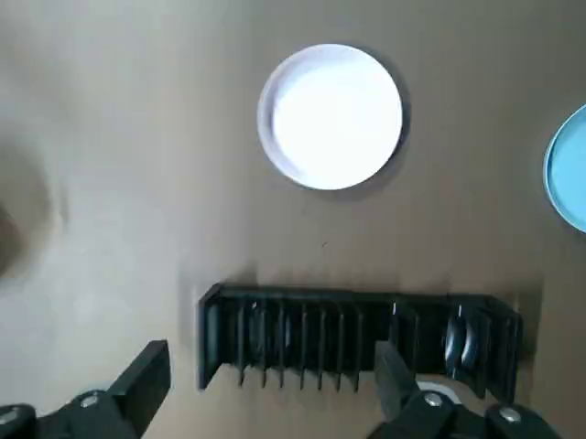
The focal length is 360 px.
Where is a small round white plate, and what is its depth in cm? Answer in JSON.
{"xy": [330, 114], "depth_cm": 48.2}
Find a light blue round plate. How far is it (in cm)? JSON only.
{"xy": [569, 169], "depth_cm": 47.4}
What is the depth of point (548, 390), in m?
0.51
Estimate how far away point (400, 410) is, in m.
0.10
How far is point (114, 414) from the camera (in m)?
0.09
